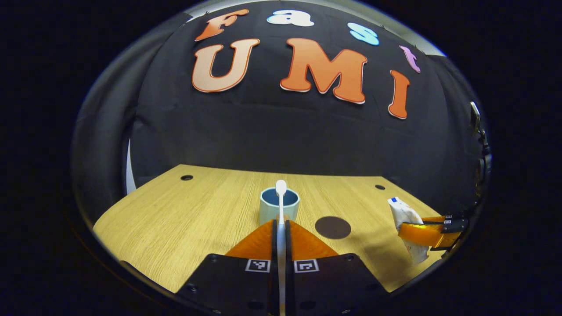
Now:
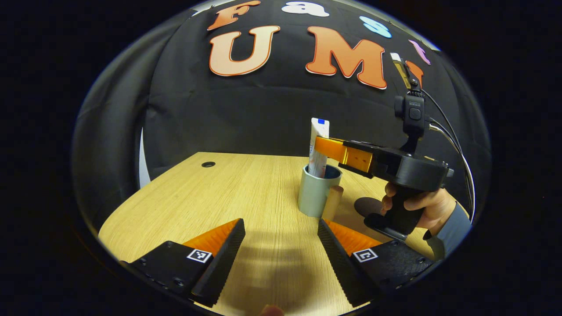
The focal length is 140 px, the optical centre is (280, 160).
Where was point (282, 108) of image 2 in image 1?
[256, 125]
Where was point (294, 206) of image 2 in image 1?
[255, 222]
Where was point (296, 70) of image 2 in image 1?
[271, 87]
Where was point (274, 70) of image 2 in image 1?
[250, 87]
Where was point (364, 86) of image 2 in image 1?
[340, 101]
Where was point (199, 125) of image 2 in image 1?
[181, 139]
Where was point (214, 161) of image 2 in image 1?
[192, 174]
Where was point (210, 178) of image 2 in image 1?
[186, 191]
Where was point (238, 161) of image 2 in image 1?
[213, 176]
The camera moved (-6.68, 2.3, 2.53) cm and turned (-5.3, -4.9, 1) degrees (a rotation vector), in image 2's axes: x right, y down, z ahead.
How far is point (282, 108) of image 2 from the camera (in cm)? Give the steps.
In image 1: (256, 125)
Lens distortion: too large to triangulate
Estimated depth ≈ 54.0 cm
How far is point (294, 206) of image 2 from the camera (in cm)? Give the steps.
In image 1: (255, 222)
Lens distortion: too large to triangulate
Estimated depth ≈ 31.6 cm
